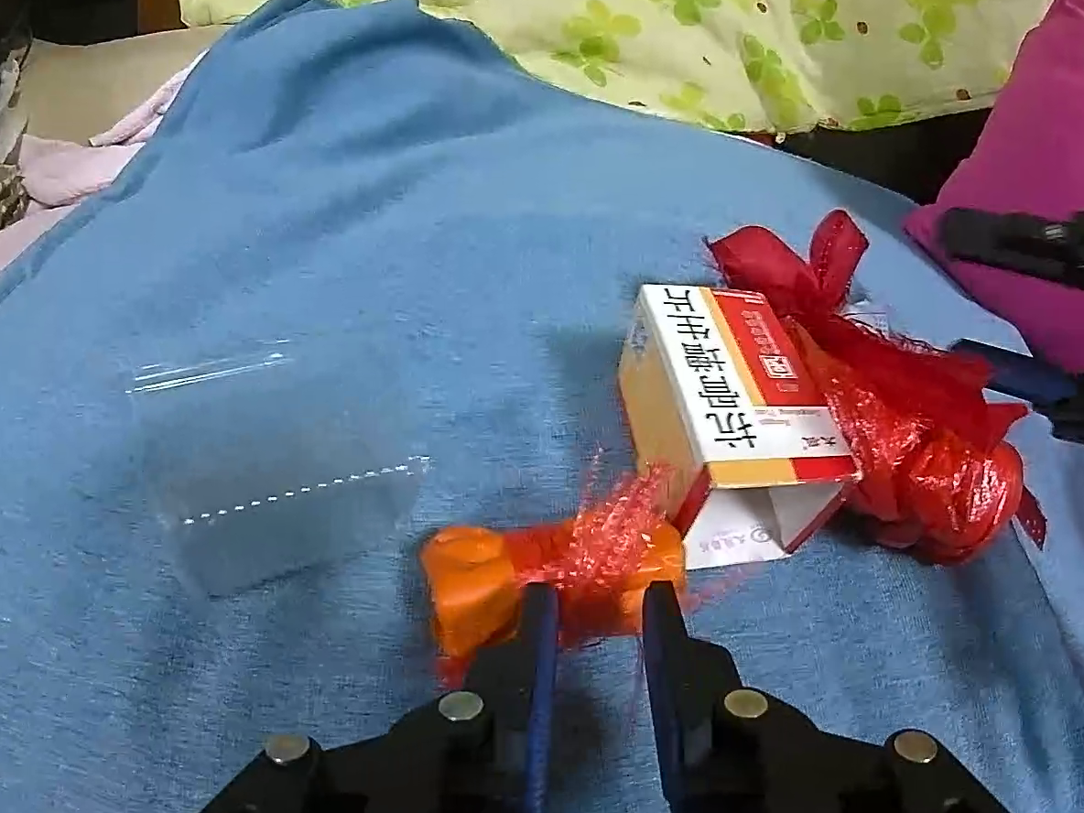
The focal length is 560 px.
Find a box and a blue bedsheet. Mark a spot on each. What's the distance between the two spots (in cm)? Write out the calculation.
Box: at (722, 401), depth ~ 14.9 cm
Blue bedsheet: at (362, 169), depth ~ 29.0 cm
Offset in the image plane ~ 23.6 cm
Depth offset = 29.0 - 14.9 = 14.1 cm
Distance = sqrt(offset in the image plane**2 + depth offset**2) = sqrt(23.6**2 + 14.1**2) = 27.5 cm
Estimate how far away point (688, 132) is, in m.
0.509
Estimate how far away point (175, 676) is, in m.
0.108
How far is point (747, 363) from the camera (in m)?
0.161
